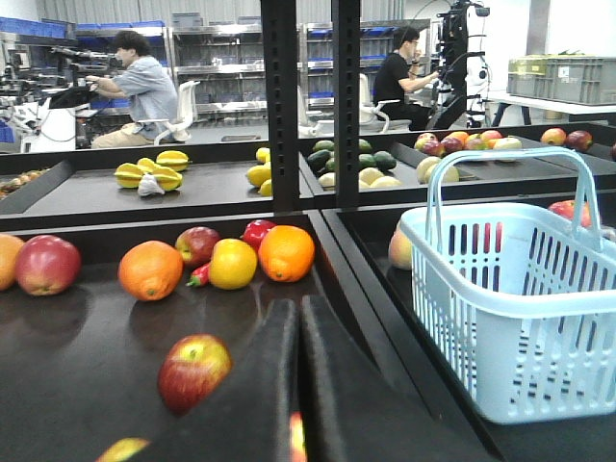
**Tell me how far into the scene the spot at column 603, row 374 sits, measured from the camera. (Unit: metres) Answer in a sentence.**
The distance from the camera to the spot at column 603, row 374 is 0.453 m.

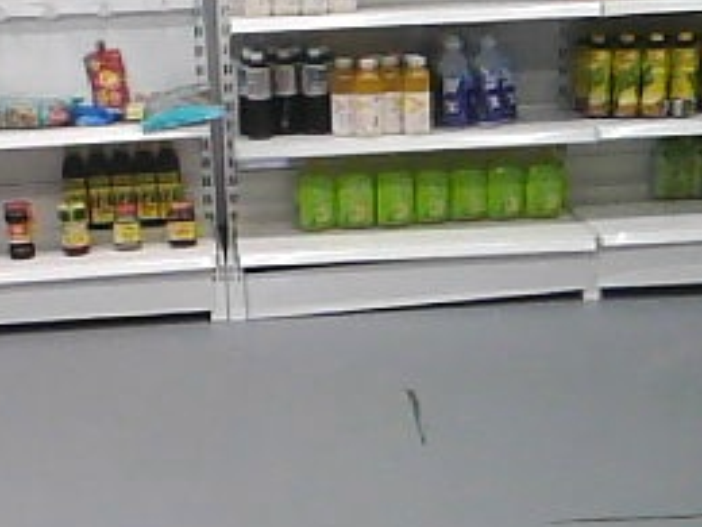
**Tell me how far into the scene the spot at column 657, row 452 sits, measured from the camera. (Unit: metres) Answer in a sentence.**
The distance from the camera to the spot at column 657, row 452 is 2.433 m.

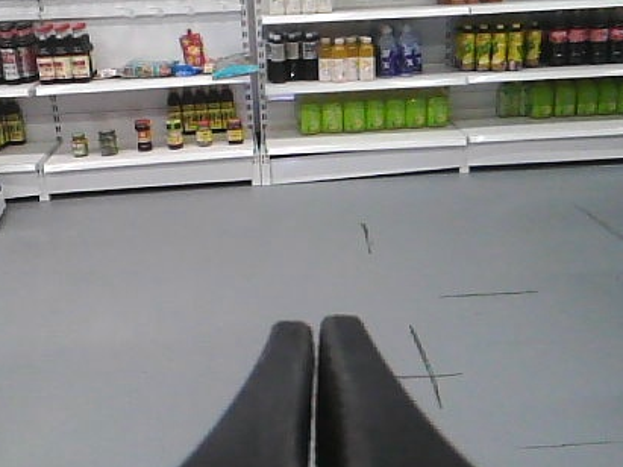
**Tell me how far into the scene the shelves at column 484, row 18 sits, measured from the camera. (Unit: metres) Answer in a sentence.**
The distance from the camera to the shelves at column 484, row 18 is 3.374 m.

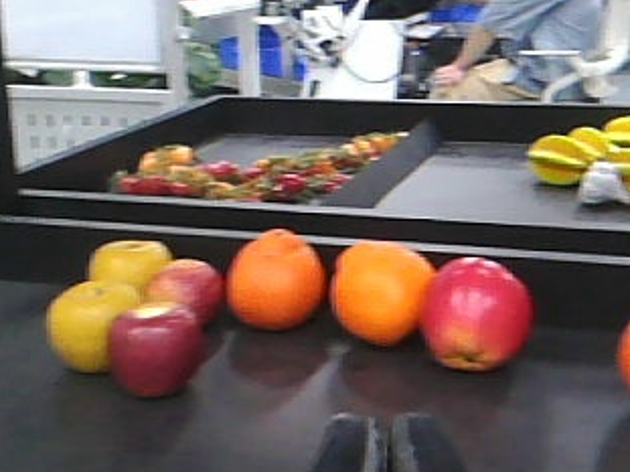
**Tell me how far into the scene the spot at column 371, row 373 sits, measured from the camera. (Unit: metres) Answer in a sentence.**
The distance from the camera to the spot at column 371, row 373 is 0.859 m.

